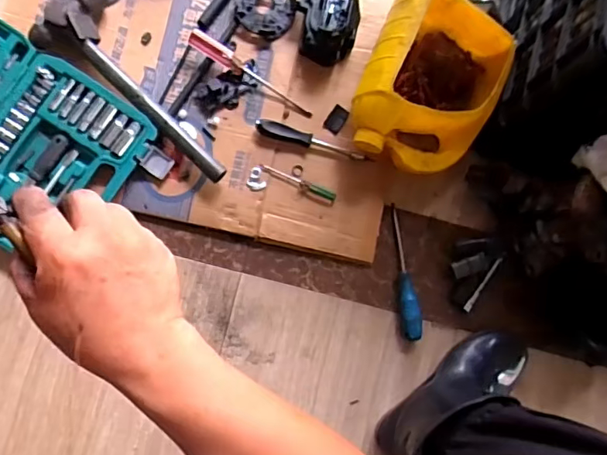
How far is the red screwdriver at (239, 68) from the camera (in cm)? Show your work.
Opposite edges: (189, 35), (312, 114)
Physical span parallel to the image plane ~ 20.6 cm
Span in the image = sqrt((312 - 189)**2 + (114 - 35)**2) = 146 px
Focal length ~ 500 px
Distance from the camera = focal length * physical span / span in the image = 500 * 20.6 / 146 = 70.5 cm
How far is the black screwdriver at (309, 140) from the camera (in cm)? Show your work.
Opposite edges: (256, 128), (367, 157)
Physical span parallel to the image plane ~ 16.2 cm
Span in the image = sqrt((367 - 256)**2 + (157 - 128)**2) = 115 px
Distance from the camera = focal length * physical span / span in the image = 500 * 16.2 / 115 = 70.4 cm
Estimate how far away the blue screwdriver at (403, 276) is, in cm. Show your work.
Opposite edges: (395, 209), (413, 343)
Physical span parallel to the image plane ~ 19.6 cm
Span in the image = sqrt((413 - 395)**2 + (343 - 209)**2) = 135 px
Distance from the camera = focal length * physical span / span in the image = 500 * 19.6 / 135 = 72.6 cm
